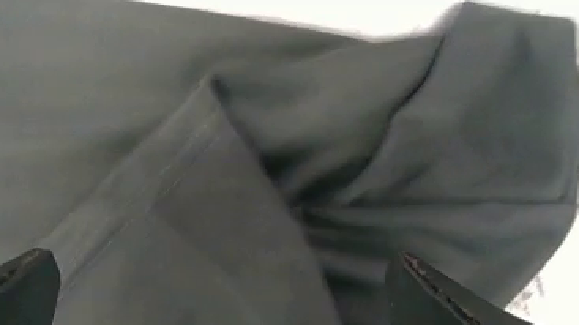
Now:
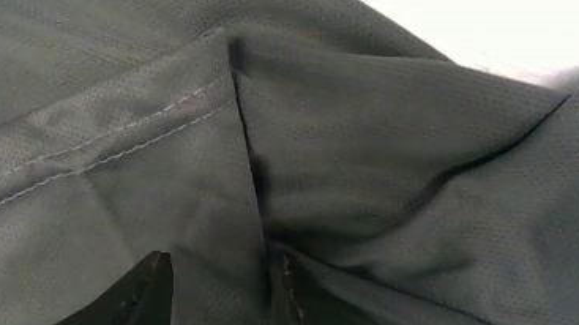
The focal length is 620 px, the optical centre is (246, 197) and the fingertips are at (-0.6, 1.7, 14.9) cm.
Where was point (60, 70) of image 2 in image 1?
[104, 148]
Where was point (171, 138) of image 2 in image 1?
[198, 164]
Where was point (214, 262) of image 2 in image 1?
[262, 235]
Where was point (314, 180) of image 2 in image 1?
[304, 153]
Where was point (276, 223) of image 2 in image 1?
[291, 192]
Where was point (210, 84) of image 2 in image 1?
[210, 118]
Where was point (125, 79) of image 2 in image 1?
[153, 136]
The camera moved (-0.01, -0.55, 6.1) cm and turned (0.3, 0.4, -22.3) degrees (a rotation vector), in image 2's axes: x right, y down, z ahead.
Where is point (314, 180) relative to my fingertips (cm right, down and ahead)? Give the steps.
Match in image 1: (304, 153)
Lens distortion: small
With the camera's turn undone = (304, 153) rotated by (-0.3, -0.4, 22.3) degrees = (311, 181)
Shift in x = 311 - 314 = -3 px, too small to triangulate
Estimated depth ≈ 13.7 cm
Right of the camera = (x - centre x) × depth / focal length = (314 - 246) × 13.7 / 620 = 1.5 cm
Down from the camera = (y - centre y) × depth / focal length = (180 - 197) × 13.7 / 620 = -0.4 cm
Offset = (right, down, depth) - fingertips = (1.5, -0.4, 13.7) - (-0.6, 1.7, 14.9) = (2.1, -2.1, -1.2) cm
Between the fingers? no
